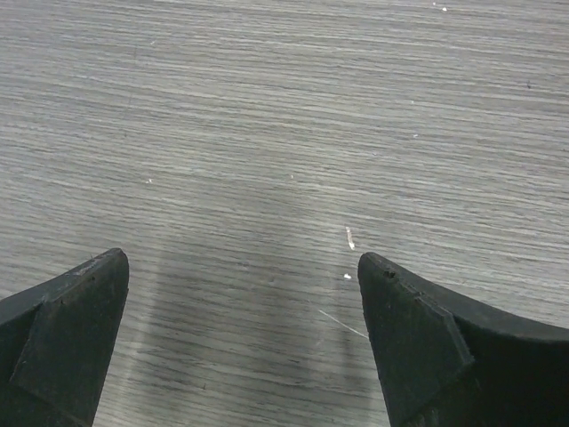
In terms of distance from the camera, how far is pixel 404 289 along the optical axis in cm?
10.8

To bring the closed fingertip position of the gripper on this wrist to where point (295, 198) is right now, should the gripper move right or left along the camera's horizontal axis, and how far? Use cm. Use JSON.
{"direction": "right", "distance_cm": 2.2}

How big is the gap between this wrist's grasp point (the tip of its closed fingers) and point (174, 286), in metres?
0.044

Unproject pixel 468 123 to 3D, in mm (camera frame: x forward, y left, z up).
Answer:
(203, -92, 46)

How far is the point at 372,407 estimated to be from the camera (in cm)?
15.9

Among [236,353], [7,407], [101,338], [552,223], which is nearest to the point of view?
[7,407]

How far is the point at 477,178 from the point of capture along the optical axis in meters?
0.193

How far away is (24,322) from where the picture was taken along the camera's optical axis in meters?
0.076

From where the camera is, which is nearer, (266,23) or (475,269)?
(475,269)

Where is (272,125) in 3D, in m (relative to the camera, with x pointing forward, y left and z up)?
(0.200, 0.007, 0.046)

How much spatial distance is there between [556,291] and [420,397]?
0.376ft

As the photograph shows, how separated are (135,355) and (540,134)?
22.0cm

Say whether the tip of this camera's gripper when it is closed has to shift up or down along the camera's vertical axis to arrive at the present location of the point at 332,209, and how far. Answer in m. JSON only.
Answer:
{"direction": "up", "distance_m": 0.021}

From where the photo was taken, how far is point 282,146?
19.7 cm

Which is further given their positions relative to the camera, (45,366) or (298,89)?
(298,89)

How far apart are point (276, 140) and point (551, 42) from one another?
0.158 m

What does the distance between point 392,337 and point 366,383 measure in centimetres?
5.6

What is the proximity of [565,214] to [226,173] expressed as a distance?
160 millimetres

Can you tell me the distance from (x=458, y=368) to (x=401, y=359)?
0.030 metres

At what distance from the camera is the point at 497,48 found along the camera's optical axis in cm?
21.8

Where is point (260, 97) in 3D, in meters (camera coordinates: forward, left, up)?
(0.206, 0.013, 0.062)

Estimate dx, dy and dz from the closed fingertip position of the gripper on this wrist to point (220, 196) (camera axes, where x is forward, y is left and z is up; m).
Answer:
(0.039, 0.015, 0.027)

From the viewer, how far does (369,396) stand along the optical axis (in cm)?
16.0

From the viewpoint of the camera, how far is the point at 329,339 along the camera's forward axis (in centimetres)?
16.7

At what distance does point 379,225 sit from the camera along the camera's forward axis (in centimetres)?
18.4

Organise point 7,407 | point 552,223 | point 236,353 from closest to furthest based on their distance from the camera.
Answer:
point 7,407 → point 236,353 → point 552,223
